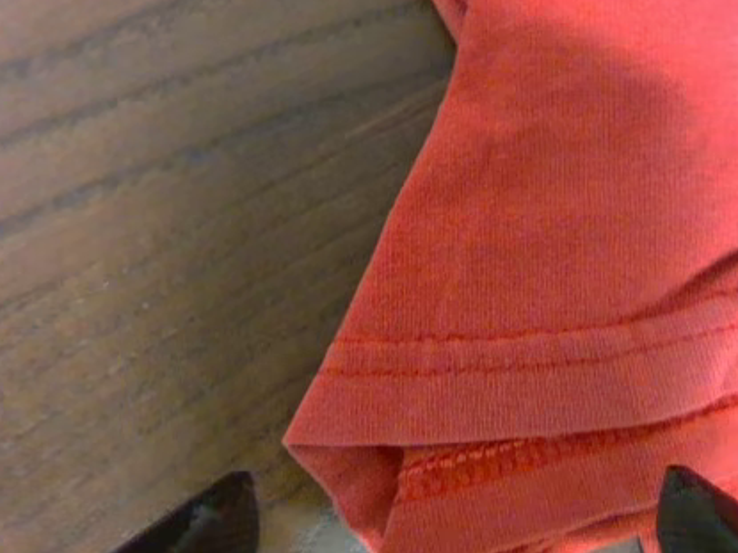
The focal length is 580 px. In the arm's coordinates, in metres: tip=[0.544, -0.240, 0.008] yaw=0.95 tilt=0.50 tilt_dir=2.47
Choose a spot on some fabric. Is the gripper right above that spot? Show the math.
Fabric: pixel (697, 274)
Where the gripper would land: (451, 506)
Offset right in the picture ≈ 0.045 m
Offset up in the picture ≈ 0.041 m
Picture right, in the arm's axes = (cos(yaw), sin(yaw)) = (cos(0.95), sin(0.95)) = (0.582, 0.813)
Picture up, in the arm's axes = (-sin(yaw), cos(yaw)) = (-0.813, 0.582)
Move = offset right · picture right + offset up · picture up = 0.045 · (0.582, 0.813) + 0.041 · (-0.813, 0.582) = (-0.007, 0.060) m
Goal = tip + move = (0.544, -0.240) + (-0.007, 0.060) = (0.537, -0.180) m
Length of the move = √((-0.007)² + 0.060²) = 0.060 m
Lined up (within 0.02 m)? 0.060 ≥ 0.02, so no
